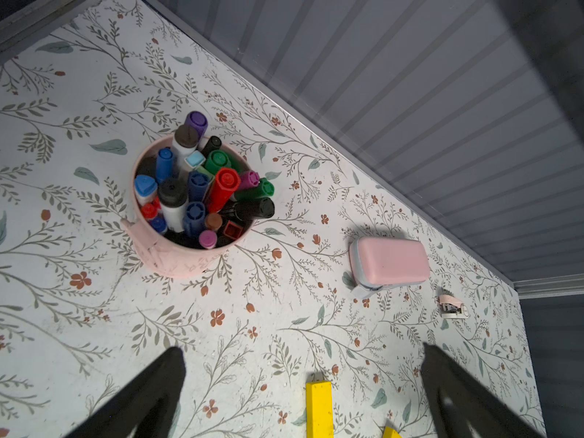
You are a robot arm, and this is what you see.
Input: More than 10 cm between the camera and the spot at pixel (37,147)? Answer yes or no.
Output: Yes.
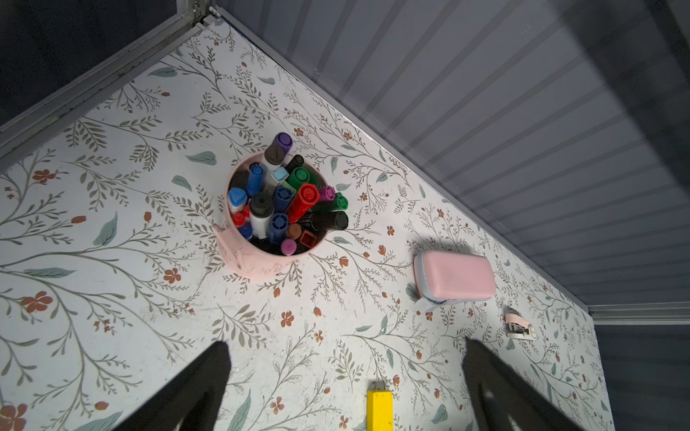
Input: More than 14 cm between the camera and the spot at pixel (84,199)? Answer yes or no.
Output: Yes.
